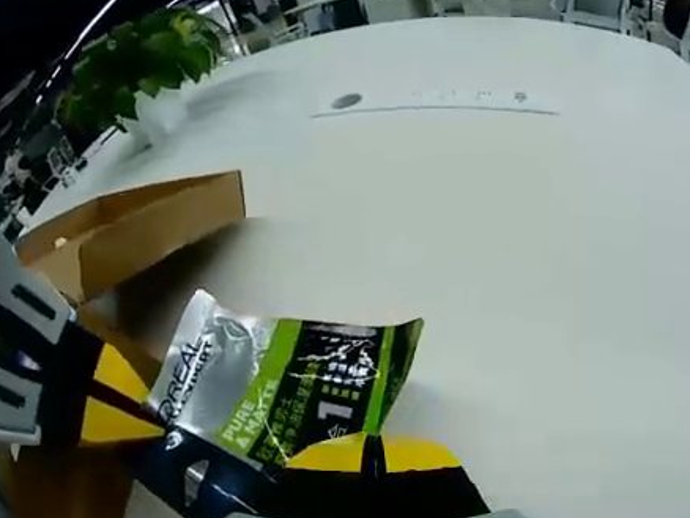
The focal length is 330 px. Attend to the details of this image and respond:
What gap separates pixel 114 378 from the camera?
117 mm

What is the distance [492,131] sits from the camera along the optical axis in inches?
10.72

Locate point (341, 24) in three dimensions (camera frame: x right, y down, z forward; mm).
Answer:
(-129, -3217, 3713)

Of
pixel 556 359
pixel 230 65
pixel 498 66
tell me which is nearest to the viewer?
pixel 556 359

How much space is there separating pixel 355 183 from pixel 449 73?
25.9 cm

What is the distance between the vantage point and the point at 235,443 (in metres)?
0.131

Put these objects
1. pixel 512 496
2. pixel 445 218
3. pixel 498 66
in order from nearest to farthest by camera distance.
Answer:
1. pixel 512 496
2. pixel 445 218
3. pixel 498 66

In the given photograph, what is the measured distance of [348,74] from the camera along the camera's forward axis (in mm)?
473

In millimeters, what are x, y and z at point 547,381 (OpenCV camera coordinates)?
(98, 59, 132)

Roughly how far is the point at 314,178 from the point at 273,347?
0.176 m

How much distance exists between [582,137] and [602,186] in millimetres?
75

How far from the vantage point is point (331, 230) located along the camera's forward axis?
243 mm

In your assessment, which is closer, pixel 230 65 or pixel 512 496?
pixel 512 496

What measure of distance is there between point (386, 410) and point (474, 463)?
0.051 metres

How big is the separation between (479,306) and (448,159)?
142 millimetres

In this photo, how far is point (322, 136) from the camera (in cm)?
34.8

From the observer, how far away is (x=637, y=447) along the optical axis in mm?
92

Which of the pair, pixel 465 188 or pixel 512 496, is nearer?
pixel 512 496

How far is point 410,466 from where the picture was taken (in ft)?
0.250

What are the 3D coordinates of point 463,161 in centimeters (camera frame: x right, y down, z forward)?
(9.6, -8.2, 25.3)

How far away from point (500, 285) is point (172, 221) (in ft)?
0.668

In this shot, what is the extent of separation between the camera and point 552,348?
0.141 m

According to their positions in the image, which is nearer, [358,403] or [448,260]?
[358,403]
